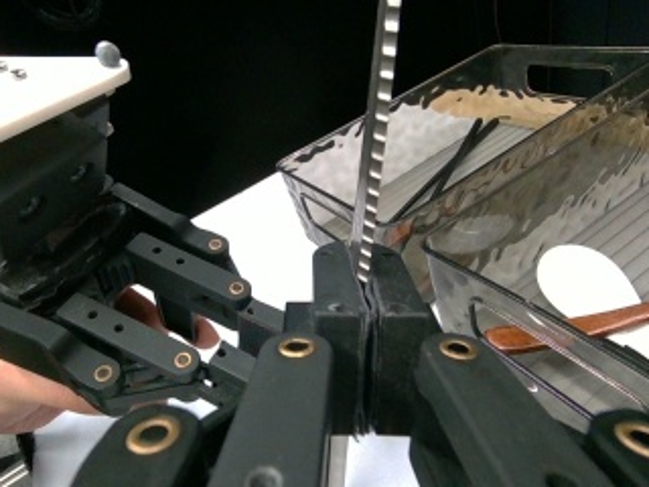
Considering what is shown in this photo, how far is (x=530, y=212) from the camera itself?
0.271 m

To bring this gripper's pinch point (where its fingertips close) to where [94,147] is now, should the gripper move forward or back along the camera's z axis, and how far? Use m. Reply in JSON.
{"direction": "forward", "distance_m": 0.033}

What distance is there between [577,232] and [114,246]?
0.290 meters

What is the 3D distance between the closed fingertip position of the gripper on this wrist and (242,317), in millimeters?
58

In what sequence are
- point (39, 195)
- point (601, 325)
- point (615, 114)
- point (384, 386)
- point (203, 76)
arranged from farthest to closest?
1. point (203, 76)
2. point (615, 114)
3. point (601, 325)
4. point (39, 195)
5. point (384, 386)

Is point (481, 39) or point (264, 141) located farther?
point (481, 39)

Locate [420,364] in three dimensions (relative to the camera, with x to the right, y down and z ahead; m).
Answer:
(0.015, 0.019, 0.069)

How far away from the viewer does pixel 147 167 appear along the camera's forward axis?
0.891 metres

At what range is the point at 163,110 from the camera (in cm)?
86.9

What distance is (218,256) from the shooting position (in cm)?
17.1

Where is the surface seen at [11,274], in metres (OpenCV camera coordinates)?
(-0.103, 0.010, 0.139)

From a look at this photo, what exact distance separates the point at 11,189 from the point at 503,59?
0.441 meters

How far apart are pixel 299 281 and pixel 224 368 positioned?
22.9cm

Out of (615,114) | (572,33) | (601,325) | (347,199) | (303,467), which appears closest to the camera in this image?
(303,467)

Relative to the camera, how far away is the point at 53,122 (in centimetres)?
14.0

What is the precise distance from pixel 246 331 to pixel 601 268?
20.8 cm

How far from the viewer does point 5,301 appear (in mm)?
138

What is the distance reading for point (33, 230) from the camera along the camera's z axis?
0.467ft

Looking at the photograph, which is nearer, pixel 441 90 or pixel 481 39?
pixel 441 90

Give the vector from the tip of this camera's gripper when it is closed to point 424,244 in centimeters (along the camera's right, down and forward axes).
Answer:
(4.6, -0.6, 11.4)

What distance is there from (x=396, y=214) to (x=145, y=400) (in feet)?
0.960

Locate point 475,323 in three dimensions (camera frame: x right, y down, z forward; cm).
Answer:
(7.5, 4.0, 22.4)

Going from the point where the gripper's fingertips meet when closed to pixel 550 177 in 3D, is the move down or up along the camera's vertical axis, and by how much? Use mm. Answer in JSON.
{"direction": "up", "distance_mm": 46}

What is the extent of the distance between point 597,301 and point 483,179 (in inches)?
3.59

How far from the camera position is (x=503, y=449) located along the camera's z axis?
0.162 feet

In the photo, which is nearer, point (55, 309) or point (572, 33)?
point (55, 309)

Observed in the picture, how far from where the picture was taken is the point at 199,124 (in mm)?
925
